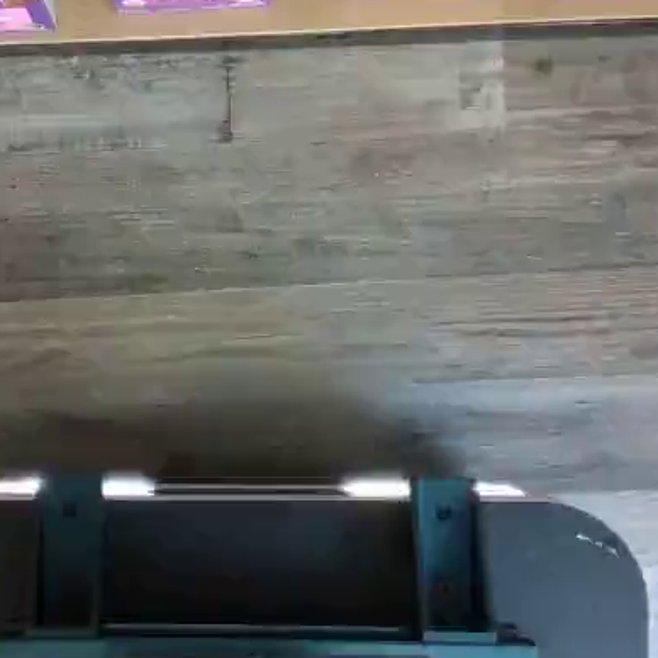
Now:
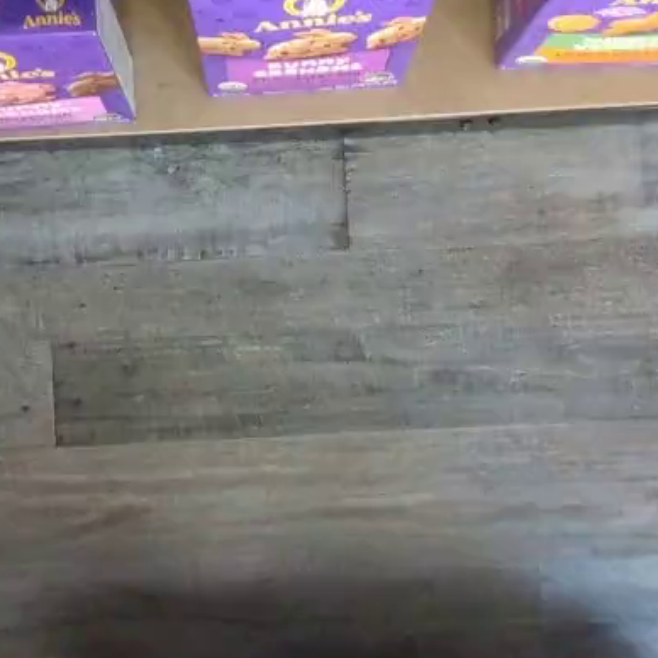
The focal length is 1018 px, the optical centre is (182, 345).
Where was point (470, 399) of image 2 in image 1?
[325, 262]
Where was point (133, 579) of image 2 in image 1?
[57, 407]
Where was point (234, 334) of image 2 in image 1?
[139, 211]
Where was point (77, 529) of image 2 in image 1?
[11, 369]
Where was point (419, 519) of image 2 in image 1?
[284, 356]
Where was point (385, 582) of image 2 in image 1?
[257, 406]
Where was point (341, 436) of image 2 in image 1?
[224, 292]
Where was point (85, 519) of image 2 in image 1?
[18, 360]
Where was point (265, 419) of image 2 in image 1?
[163, 279]
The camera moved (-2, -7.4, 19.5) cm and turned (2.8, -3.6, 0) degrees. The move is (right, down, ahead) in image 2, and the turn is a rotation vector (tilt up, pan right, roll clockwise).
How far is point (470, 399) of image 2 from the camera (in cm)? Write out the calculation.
In image 1: (325, 262)
Lens distortion: small
Corrected for the turn = (325, 262) rotated by (-2.8, 3.6, 0) degrees = (390, 311)
Parallax in y = 311 − 399 = -88 px
Pixels from centre = 311 − 345 = -34 px
Depth = (focal length × move down − pixels from centre × move ahead) ÷ parallax = (1018 × (-7.4) − (-34) × 19.5) ÷ (-88) = (-7533.2 − (-663)) ÷ (-88) = -6870.2 ÷ (-88) = 78.1 cm
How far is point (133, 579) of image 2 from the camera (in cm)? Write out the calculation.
In image 1: (57, 407)
Lens distortion: small
Corrected for the turn = (57, 407) rotated by (-2.8, 3.6, 0) degrees = (121, 457)
Parallax in y = 457 − 579 = -122 px
Pixels from centre = 457 − 345 = 112 px
Depth = (focal length × move down − pixels from centre × move ahead) ÷ parallax = (1018 × (-7.4) − 112 × 19.5) ÷ (-122) = (-7533.2 − 2184) ÷ (-122) = -9717.2 ÷ (-122) = 79.6 cm
